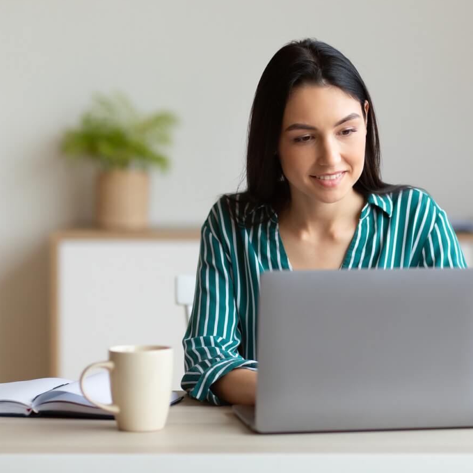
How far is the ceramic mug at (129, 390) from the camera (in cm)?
271.6
